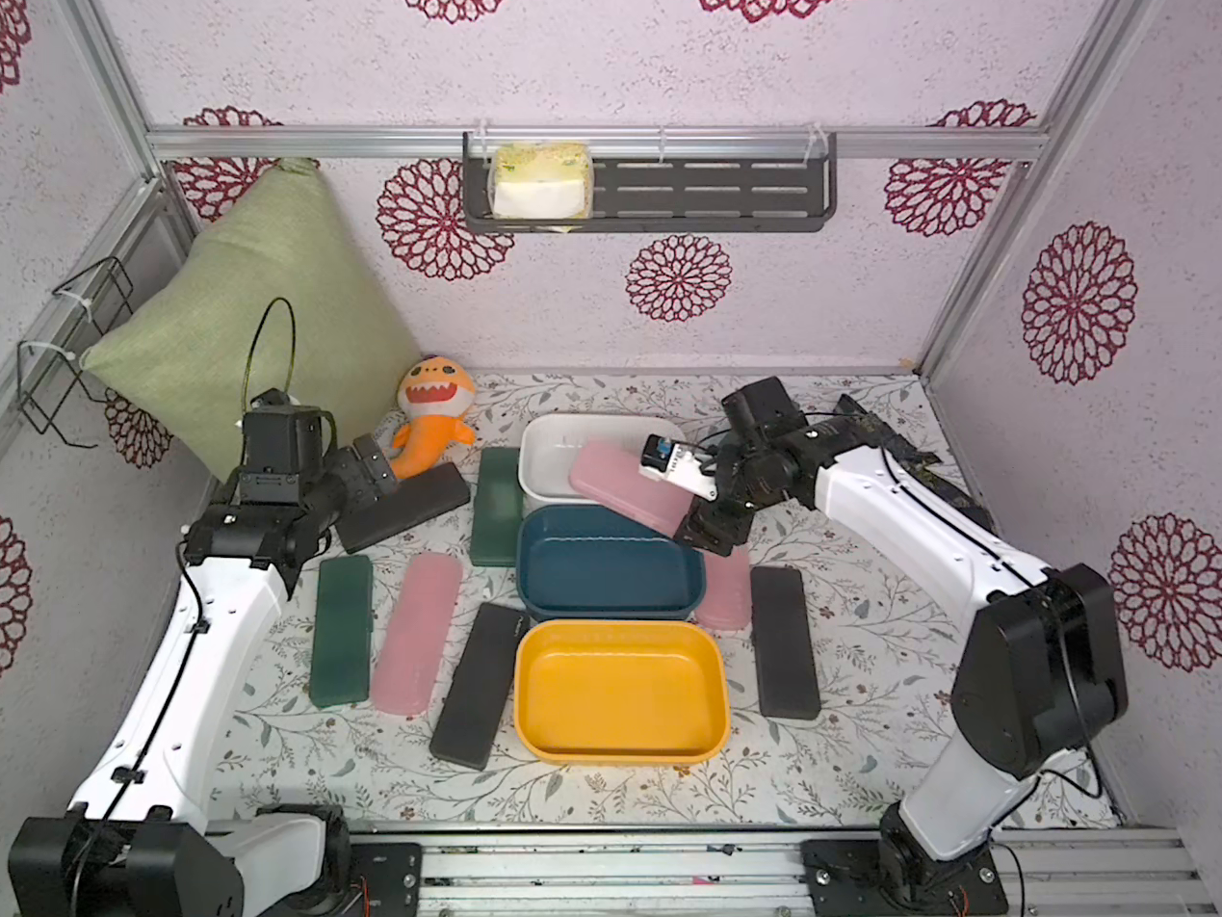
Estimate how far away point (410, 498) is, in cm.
107.2
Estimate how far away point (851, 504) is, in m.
0.595
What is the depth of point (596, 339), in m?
1.239
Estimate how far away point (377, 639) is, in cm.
93.4
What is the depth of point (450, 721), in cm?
84.9
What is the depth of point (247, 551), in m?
0.526
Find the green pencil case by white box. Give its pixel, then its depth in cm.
(499, 505), 105.5 cm
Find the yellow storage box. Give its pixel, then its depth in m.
(657, 689), 0.878 m
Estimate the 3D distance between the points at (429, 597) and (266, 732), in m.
0.249
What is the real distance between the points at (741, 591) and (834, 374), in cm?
49.6
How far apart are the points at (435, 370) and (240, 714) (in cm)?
54.4
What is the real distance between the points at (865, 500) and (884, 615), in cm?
45.5
